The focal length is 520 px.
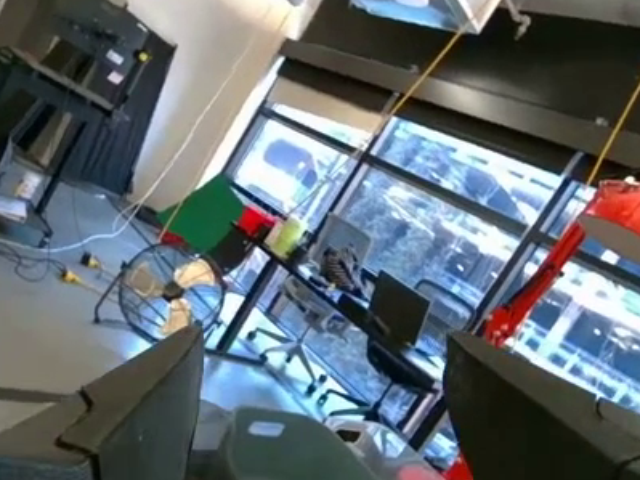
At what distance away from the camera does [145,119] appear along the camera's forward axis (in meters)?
4.51

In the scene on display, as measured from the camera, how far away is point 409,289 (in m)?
2.44

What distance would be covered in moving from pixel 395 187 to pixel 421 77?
0.85 m

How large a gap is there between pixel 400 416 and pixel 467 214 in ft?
4.96

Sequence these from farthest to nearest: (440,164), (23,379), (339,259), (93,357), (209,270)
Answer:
(440,164)
(339,259)
(209,270)
(93,357)
(23,379)

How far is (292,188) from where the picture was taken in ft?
15.35

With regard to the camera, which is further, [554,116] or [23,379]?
[554,116]

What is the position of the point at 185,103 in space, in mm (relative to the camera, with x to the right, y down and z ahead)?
(-1226, -1233, 4653)

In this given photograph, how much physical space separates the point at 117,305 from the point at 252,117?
2.80 m

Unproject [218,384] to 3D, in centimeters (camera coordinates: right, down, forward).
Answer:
(-55.8, 79.3, 278.6)

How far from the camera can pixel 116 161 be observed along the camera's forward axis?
4.48 m

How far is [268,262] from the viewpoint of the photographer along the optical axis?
2.94 m

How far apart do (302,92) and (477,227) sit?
210.6 centimetres

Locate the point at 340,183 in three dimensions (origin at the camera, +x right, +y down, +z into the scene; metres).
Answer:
(0.163, -0.468, 4.421)

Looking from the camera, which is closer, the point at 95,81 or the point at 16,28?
the point at 95,81

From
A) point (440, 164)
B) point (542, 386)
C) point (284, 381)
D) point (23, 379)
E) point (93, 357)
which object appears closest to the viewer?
point (542, 386)

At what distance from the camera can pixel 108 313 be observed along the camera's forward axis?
2664mm

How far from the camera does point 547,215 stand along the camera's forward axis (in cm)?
346.4

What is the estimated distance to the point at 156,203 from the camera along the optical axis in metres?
4.83

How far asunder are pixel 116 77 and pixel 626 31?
3.10 m

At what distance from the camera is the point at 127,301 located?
2.61 metres

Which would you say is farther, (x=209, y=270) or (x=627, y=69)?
(x=627, y=69)

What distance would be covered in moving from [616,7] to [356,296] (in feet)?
7.70
